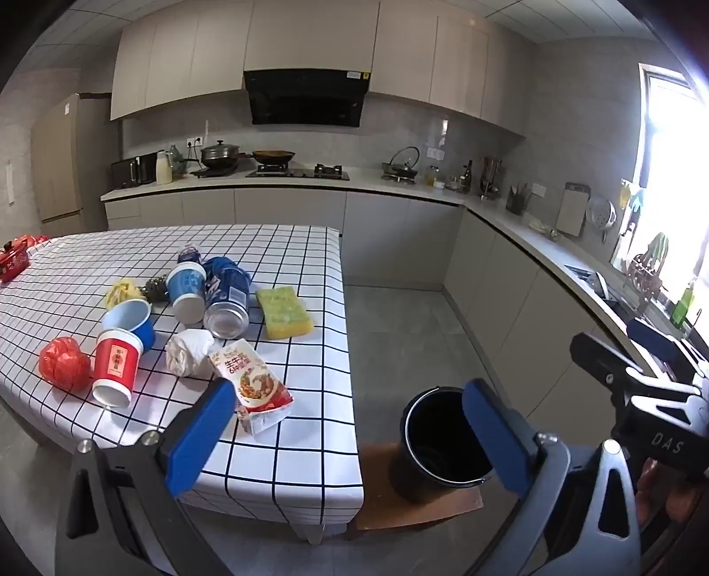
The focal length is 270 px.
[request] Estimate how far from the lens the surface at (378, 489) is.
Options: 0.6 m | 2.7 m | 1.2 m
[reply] 0.6 m
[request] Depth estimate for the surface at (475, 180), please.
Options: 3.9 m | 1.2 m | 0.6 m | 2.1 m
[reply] 2.1 m
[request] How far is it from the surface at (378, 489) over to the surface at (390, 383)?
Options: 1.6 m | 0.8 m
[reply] 0.8 m
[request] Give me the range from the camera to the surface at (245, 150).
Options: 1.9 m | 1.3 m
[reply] 1.9 m
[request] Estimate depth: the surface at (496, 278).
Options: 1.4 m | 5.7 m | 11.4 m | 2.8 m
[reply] 1.4 m
